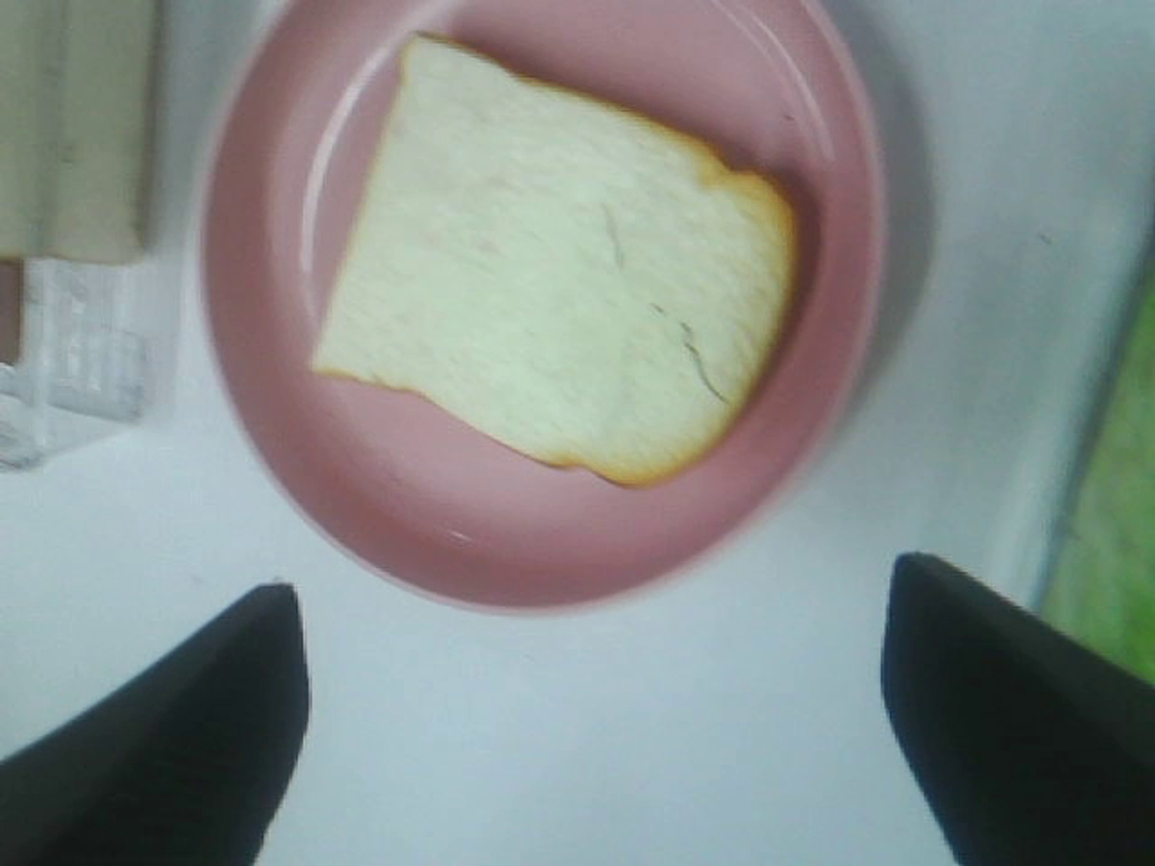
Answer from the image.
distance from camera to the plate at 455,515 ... 28.5 centimetres
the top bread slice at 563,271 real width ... 12.4 centimetres
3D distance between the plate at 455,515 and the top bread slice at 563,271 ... 9.0 centimetres
